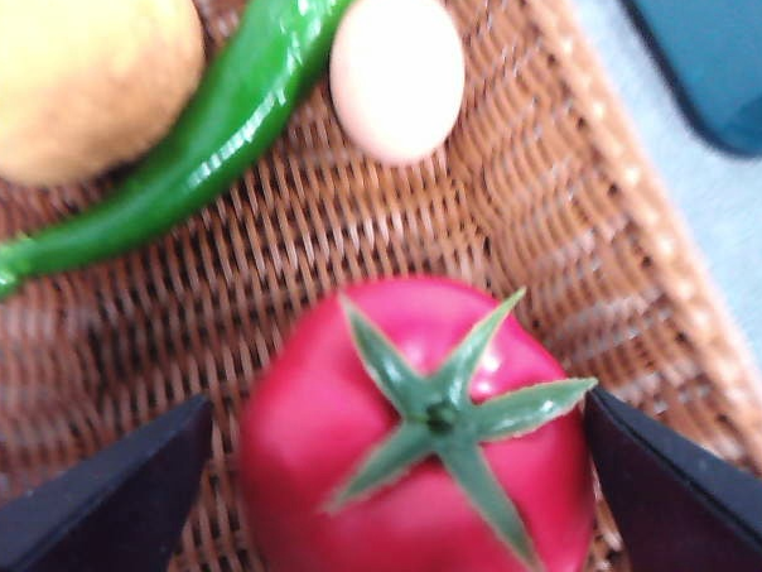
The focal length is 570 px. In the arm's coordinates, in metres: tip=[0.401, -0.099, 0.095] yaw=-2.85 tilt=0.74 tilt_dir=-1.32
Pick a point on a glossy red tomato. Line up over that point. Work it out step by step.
Glossy red tomato: pixel (416, 433)
Going straight down, the gripper lands at: (405, 407)
Gap right in the picture ≈ 0.001 m
Gap up in the picture ≈ -0.007 m
Picture right, in the arm's axes = (cos(yaw), sin(yaw)) = (cos(-2.85), sin(-2.85)) = (-0.958, -0.287)
Picture up, in the arm's axes = (-sin(yaw), cos(yaw)) = (0.287, -0.958)
Move = gap right · picture right + gap up · picture up = 0.001 · (-0.958, -0.287) + (-0.007) · (0.287, -0.958) = (-0.003, 0.006) m
Target = tip + move = (0.401, -0.099) + (-0.003, 0.006) = (0.398, -0.093) m
Length of the move = √((-0.003)² + 0.006²) = 0.007 m
Lined up before the move (within 0.02 m)? 0.007 < 0.02, so yes
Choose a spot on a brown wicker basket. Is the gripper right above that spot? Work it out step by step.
Brown wicker basket: pixel (404, 220)
Going straight down, the gripper lands at: (405, 407)
Gap right in the picture ≈ 0.002 m
Gap up in the picture ≈ 0.073 m
Picture right, in the arm's axes = (cos(yaw), sin(yaw)) = (cos(-2.85), sin(-2.85)) = (-0.958, -0.287)
Picture up, in the arm's axes = (-sin(yaw), cos(yaw)) = (0.287, -0.958)
Move = gap right · picture right + gap up · picture up = 0.002 · (-0.958, -0.287) + 0.073 · (0.287, -0.958) = (0.019, -0.071) m
Target = tip + move = (0.401, -0.099) + (0.019, -0.071) = (0.420, -0.170) m
Length of the move = √(0.019² + (-0.071)²) = 0.073 m
Lined up (within 0.02 m)? 0.073 ≥ 0.02, so no
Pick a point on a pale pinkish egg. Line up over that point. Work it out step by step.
Pale pinkish egg: pixel (399, 70)
Going straight down, the gripper lands at: (405, 407)
Gap right in the picture ≈ 0.000 m
Gap up in the picture ≈ 0.104 m
Picture right, in the arm's axes = (cos(yaw), sin(yaw)) = (cos(-2.85), sin(-2.85)) = (-0.958, -0.287)
Picture up, in the arm's axes = (-sin(yaw), cos(yaw)) = (0.287, -0.958)
Move = gap right · picture right + gap up · picture up = 0.000 · (-0.958, -0.287) + 0.104 · (0.287, -0.958) = (0.030, -0.100) m
Target = tip + move = (0.401, -0.099) + (0.030, -0.100) = (0.431, -0.199) m
Length of the move = √(0.030² + (-0.100)²) = 0.104 m
Lined up before the move (within 0.02 m)? 0.104 ≥ 0.02, so no
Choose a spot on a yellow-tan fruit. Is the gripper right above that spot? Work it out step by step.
Yellow-tan fruit: pixel (81, 67)
Going straight down, the gripper lands at: (405, 407)
Gap right in the picture ≈ -0.080 m
Gap up in the picture ≈ 0.081 m
Picture right, in the arm's axes = (cos(yaw), sin(yaw)) = (cos(-2.85), sin(-2.85)) = (-0.958, -0.287)
Picture up, in the arm's axes = (-sin(yaw), cos(yaw)) = (0.287, -0.958)
Move = gap right · picture right + gap up · picture up = -0.080 · (-0.958, -0.287) + 0.081 · (0.287, -0.958) = (0.100, -0.055) m
Target = tip + move = (0.401, -0.099) + (0.100, -0.055) = (0.501, -0.154) m
Length of the move = √(0.100² + (-0.055)²) = 0.114 m
Lined up (within 0.02 m)? 0.114 ≥ 0.02, so no
